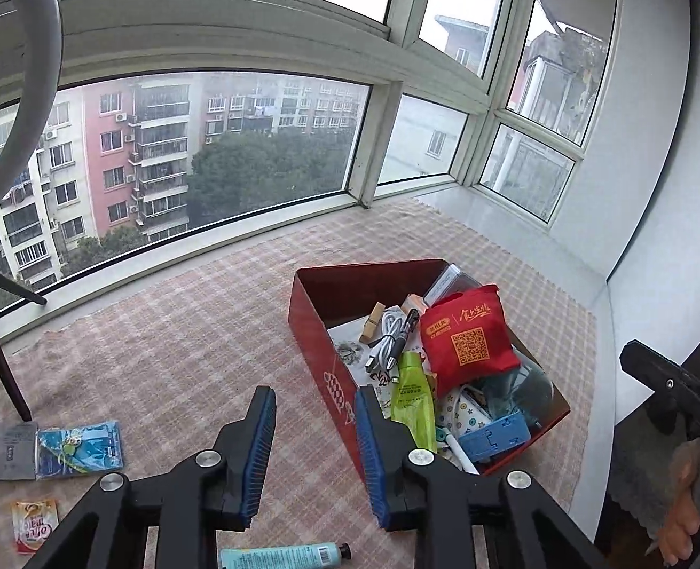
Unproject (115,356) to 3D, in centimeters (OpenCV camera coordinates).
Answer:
(-28.6, 8.5, 31.9)

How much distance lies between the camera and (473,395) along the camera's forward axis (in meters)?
0.34

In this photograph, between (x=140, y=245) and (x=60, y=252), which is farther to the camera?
(x=140, y=245)

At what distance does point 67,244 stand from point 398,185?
0.89m

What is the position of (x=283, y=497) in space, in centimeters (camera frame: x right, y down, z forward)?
(-5.9, 20.0, 25.7)

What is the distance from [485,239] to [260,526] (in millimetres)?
876

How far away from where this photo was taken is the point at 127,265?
1.392 ft

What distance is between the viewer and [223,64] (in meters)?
0.37

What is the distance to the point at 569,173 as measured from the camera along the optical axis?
1052 mm

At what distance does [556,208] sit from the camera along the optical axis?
112.8cm

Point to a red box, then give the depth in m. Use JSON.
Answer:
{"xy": [322, 332], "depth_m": 0.330}

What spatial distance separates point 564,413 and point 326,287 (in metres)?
0.35

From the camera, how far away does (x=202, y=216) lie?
533 millimetres

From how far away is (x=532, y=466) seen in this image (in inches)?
13.34

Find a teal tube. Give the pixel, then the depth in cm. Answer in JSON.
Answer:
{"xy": [282, 564], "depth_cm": 19.6}

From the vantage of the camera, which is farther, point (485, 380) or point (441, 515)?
point (485, 380)

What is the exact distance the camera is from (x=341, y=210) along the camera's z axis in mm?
778

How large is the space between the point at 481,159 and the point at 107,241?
1358 mm

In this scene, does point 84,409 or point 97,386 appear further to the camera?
point 97,386
